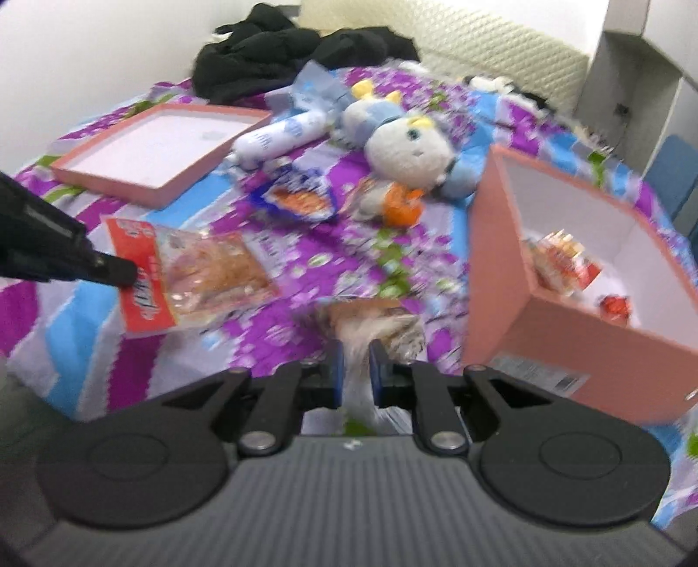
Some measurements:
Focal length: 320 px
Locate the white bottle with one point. (x=279, y=135)
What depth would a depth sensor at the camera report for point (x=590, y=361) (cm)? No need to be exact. Roughly 19 centimeters
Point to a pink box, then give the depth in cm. (x=580, y=279), 34 centimeters
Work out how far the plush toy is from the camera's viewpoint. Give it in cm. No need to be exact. Roughly 44 centimeters
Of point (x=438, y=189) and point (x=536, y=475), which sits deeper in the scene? Point (x=438, y=189)
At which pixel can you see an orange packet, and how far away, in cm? (x=402, y=205), 39 centimeters
